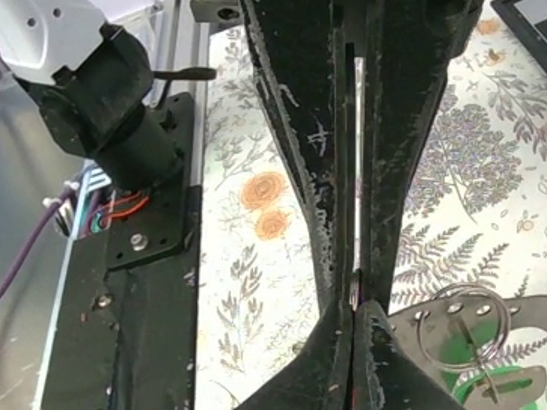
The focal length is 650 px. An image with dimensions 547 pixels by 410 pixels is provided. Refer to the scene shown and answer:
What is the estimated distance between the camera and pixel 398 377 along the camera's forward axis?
0.095 meters

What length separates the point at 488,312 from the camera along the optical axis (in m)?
0.384

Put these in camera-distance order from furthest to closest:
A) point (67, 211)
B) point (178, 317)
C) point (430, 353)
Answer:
point (67, 211) > point (178, 317) > point (430, 353)

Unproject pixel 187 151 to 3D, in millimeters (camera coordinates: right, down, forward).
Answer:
(-75, -48, 604)

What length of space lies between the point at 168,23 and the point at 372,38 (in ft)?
2.275

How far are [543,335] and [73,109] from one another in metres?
0.359

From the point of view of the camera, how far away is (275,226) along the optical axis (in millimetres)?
507

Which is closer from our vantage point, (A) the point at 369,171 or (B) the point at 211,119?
(A) the point at 369,171

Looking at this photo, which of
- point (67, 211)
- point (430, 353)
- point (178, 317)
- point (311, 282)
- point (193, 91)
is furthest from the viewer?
point (193, 91)

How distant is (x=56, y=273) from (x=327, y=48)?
0.495 metres

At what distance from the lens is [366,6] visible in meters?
0.126

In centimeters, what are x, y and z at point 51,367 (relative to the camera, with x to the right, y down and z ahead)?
(-16.4, 12.2, 50.6)

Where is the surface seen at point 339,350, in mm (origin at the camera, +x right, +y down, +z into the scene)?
(11, 24, 108)

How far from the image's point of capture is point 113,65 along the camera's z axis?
1.656ft

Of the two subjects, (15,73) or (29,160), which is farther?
(29,160)

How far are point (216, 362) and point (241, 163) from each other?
19.0cm

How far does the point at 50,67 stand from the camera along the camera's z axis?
46.8cm

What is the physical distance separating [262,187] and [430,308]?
19.2cm

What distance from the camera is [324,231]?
0.473ft

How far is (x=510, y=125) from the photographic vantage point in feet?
1.550

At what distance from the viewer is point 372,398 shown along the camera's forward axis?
0.087 meters

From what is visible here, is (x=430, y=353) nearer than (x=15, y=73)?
Yes
